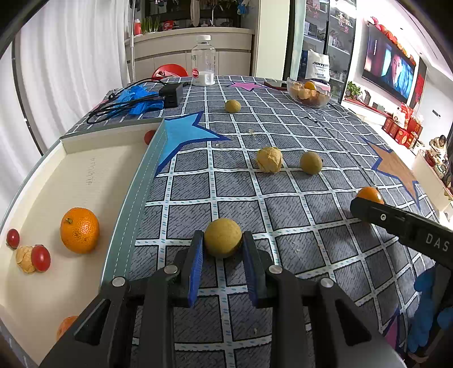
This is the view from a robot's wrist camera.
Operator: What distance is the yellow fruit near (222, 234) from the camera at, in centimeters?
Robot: approximately 11 cm
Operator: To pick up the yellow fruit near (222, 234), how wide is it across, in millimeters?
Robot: approximately 24 mm
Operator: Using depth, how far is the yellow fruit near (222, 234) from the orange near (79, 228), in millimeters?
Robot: approximately 107 mm
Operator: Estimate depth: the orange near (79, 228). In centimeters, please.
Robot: approximately 10 cm
